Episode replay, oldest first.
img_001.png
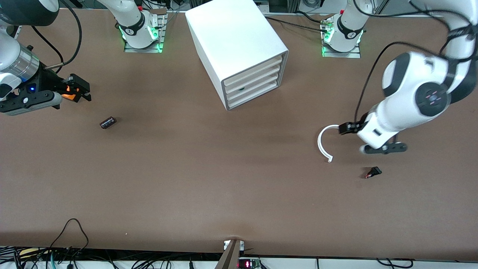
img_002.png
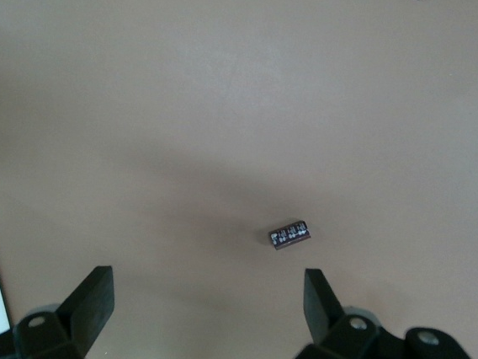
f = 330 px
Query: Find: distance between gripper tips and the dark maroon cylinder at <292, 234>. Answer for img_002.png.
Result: 15.1 in
